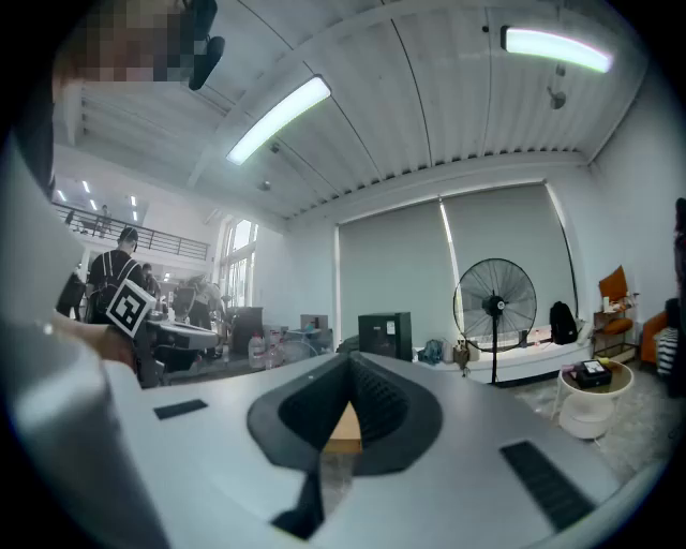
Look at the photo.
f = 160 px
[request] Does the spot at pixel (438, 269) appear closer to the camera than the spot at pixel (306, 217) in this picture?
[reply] Yes
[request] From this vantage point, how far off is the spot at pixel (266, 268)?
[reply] It's 3.54 m away.
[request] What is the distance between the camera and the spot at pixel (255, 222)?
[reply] Approximately 2.70 m.
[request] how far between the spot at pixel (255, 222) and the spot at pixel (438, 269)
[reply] roughly 3.17 m
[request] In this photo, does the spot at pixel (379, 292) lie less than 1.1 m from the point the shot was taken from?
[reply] No
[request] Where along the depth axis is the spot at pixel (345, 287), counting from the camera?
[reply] 2.67 m, roughly.
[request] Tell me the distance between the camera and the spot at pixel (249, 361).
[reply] Close to 2.15 m.
